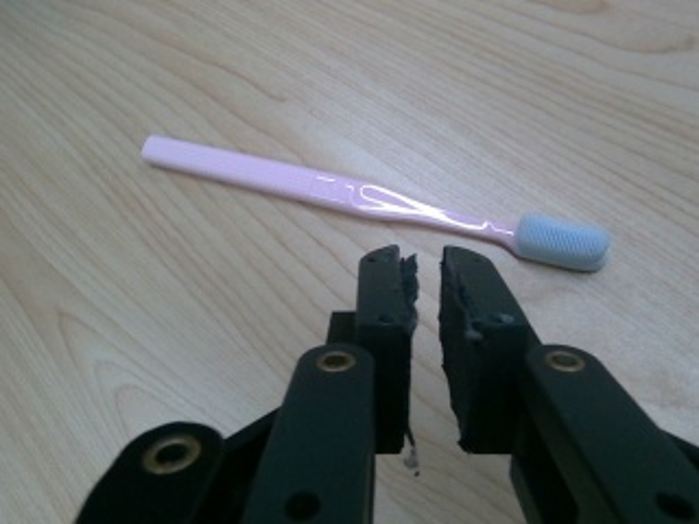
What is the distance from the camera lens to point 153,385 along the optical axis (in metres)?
0.182

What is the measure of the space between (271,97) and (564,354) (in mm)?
170

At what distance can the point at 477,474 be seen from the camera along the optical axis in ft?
0.453

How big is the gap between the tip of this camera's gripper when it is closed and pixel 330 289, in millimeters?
63

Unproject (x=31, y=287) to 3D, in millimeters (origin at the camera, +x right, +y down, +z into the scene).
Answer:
(-138, 11, 216)

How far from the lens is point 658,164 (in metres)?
0.146

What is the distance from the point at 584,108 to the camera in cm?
15.9

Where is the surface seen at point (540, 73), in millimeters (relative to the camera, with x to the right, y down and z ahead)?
(70, -69, 168)

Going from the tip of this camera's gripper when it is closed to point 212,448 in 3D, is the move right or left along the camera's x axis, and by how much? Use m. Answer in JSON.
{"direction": "left", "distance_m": 0.034}

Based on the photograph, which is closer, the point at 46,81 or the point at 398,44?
the point at 398,44

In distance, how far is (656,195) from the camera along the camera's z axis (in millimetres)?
143

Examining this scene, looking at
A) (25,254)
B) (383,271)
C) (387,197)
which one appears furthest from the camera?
(25,254)

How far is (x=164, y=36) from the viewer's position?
235mm

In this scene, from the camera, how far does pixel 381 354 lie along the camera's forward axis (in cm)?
7.5

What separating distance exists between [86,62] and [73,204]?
0.080 m

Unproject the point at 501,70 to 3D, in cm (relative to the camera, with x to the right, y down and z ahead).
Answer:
(5.7, -7.1, 17.3)

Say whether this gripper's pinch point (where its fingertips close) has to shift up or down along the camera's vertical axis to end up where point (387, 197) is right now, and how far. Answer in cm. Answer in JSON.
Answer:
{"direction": "up", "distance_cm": 3.0}

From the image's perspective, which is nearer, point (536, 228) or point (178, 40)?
point (536, 228)

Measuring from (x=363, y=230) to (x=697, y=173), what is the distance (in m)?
0.110

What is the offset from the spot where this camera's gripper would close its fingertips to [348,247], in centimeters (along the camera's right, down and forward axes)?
(-1.7, -1.2, 6.1)

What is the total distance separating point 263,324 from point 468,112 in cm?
10.8

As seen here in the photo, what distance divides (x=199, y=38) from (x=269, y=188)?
0.311ft

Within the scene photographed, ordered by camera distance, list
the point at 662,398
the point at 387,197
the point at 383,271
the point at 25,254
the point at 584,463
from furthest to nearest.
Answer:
the point at 25,254 → the point at 387,197 → the point at 662,398 → the point at 383,271 → the point at 584,463

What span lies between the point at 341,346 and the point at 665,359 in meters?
0.109

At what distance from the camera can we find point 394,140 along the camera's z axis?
0.586ft

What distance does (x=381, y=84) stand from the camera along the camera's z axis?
0.188 metres

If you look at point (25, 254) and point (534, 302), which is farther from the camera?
point (25, 254)
